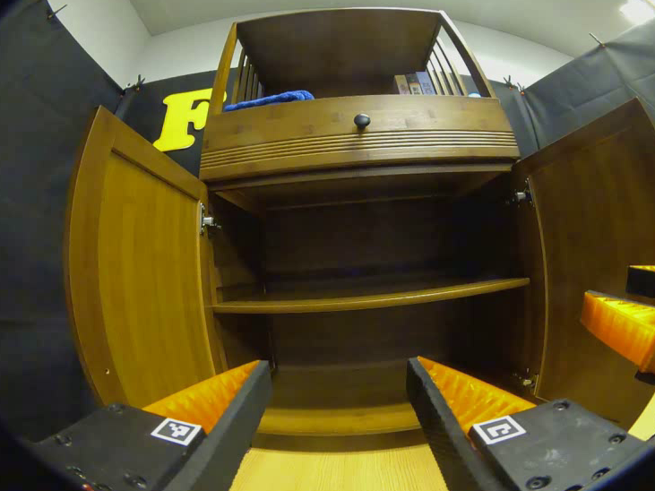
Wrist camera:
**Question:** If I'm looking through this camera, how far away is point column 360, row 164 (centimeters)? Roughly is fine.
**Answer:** 44 centimeters

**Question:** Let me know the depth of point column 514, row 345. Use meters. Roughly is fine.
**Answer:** 0.44 meters

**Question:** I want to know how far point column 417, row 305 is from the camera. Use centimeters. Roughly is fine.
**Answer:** 78 centimeters

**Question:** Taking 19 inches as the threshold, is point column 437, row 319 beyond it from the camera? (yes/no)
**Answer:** yes

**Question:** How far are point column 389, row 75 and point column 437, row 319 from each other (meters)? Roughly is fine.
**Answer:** 0.93 meters

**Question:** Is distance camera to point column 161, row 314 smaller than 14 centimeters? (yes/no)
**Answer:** no

